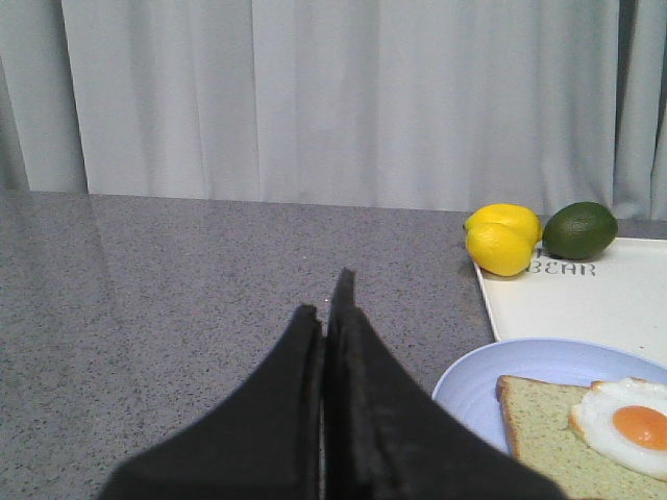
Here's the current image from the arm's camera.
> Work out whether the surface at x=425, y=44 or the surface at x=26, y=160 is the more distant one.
the surface at x=26, y=160
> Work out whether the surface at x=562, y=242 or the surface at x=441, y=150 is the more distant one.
the surface at x=441, y=150
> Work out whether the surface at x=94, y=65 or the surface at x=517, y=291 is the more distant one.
the surface at x=94, y=65
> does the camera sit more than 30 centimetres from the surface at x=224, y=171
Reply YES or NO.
YES
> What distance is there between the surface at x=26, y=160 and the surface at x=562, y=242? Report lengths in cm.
80.8 centimetres
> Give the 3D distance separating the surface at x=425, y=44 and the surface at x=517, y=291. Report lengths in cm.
35.6 centimetres
